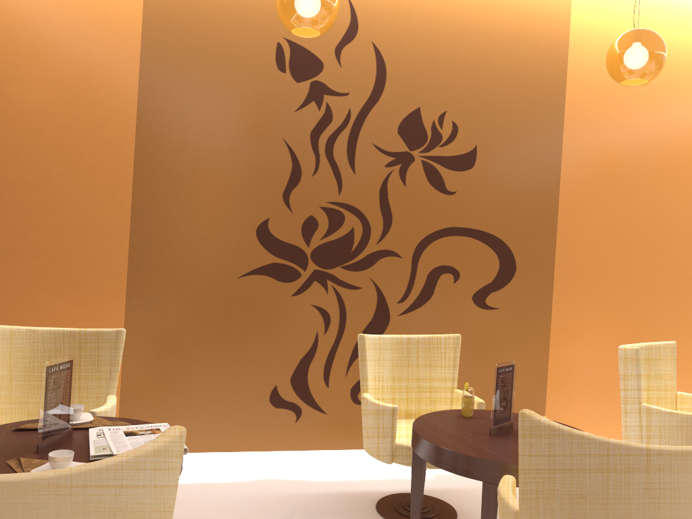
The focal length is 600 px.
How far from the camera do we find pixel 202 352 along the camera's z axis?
399cm

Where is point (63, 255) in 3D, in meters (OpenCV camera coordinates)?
(-1.78, -0.03, 3.77)

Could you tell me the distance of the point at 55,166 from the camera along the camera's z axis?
148 inches

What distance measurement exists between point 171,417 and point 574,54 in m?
3.96

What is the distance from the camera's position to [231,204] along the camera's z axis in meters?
4.01

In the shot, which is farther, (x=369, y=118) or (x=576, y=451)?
(x=369, y=118)

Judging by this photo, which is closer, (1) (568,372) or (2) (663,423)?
(2) (663,423)

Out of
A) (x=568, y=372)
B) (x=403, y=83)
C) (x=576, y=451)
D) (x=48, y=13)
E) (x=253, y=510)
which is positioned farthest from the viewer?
(x=568, y=372)

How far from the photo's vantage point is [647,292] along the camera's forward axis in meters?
4.81

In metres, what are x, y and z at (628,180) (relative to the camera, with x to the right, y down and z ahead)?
(2.24, -0.63, 4.75)

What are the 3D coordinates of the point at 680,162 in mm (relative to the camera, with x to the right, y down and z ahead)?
(2719, -787, 4866)

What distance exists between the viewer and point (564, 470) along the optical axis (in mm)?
1799

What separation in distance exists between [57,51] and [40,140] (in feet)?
1.86

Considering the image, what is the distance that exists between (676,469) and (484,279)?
2.80m

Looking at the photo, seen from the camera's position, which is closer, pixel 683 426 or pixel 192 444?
pixel 683 426

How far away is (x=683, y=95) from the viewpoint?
4857 mm

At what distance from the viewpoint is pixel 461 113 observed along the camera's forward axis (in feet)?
14.4

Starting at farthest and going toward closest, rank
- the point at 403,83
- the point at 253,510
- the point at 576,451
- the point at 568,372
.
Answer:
the point at 568,372
the point at 403,83
the point at 253,510
the point at 576,451

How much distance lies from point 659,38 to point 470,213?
170 centimetres

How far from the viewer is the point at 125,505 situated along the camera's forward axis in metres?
1.35

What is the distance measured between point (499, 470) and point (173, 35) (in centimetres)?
325

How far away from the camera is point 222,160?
3992mm

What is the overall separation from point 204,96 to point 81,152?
85 cm
